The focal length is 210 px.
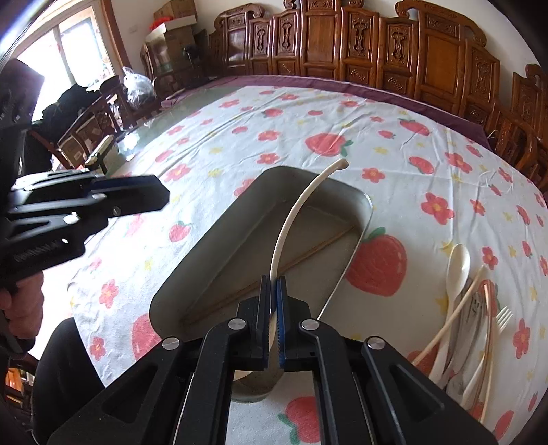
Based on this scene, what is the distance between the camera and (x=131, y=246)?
26.2cm

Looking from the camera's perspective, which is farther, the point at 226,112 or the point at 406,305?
the point at 226,112

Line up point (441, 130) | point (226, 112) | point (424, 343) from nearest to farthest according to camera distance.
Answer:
point (424, 343)
point (441, 130)
point (226, 112)

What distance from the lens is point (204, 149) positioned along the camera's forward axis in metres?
0.387

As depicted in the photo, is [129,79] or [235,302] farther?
[129,79]

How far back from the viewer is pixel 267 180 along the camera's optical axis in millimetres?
229

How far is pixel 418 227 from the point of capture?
21.5 cm

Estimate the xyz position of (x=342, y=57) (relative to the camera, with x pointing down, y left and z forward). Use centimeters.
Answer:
(-97.8, -39.4, 84.0)

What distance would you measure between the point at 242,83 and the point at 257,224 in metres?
1.280

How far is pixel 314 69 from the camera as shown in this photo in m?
0.992

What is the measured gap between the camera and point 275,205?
0.262m

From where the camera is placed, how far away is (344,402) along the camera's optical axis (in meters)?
0.042

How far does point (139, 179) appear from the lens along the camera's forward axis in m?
0.122

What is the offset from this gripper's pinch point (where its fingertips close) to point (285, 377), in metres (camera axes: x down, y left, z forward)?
(0.089, -0.009, 0.020)

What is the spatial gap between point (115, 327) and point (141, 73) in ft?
6.809

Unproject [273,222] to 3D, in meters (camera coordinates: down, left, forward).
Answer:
(-0.010, -0.001, 0.249)

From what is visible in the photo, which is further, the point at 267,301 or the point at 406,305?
the point at 406,305

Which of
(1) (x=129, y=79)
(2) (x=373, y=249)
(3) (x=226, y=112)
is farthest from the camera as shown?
(1) (x=129, y=79)

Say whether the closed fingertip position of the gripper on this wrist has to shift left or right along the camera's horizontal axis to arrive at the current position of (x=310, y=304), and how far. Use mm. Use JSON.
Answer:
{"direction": "right", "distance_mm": 34}

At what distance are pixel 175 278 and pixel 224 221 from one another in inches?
2.79

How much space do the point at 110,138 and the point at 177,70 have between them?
1263 millimetres

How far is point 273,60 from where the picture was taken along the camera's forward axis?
1.091 meters

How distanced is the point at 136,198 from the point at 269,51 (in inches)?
60.41

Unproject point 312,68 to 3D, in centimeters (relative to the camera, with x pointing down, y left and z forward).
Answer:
(-99.4, -24.5, 99.6)

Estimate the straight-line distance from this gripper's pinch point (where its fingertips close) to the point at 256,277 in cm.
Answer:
8.5

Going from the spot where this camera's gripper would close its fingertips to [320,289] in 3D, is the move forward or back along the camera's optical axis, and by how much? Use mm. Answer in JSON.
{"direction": "forward", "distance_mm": 65}

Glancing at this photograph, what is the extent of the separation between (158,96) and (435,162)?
178.3cm
